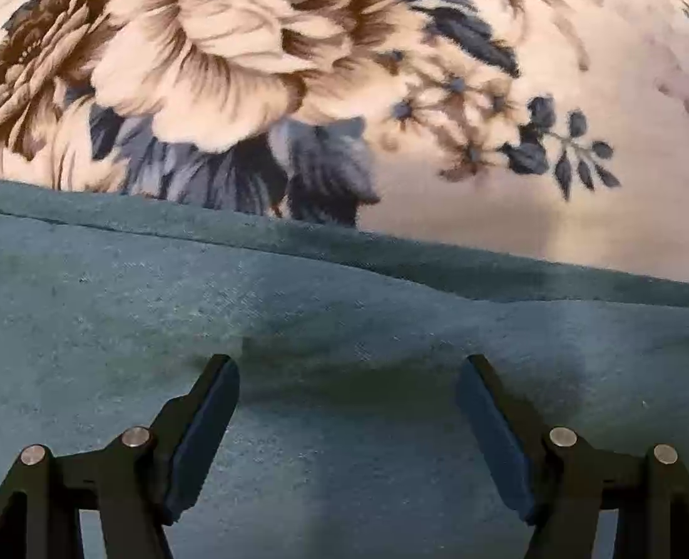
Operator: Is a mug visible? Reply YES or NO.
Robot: NO
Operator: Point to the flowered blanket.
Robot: <250, 40>
